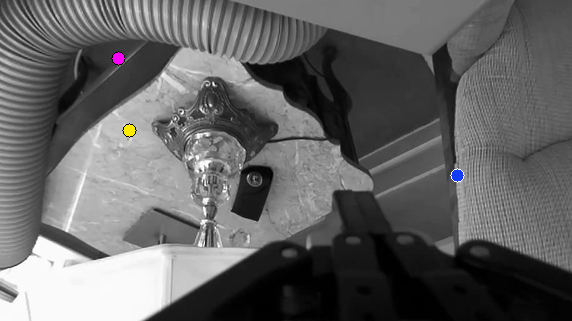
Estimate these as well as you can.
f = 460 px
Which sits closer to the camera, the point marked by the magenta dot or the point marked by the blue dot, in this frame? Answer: point marked by the blue dot
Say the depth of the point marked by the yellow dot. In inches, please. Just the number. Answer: 34.5
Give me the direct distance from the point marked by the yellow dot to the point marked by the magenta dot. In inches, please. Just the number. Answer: 7.6
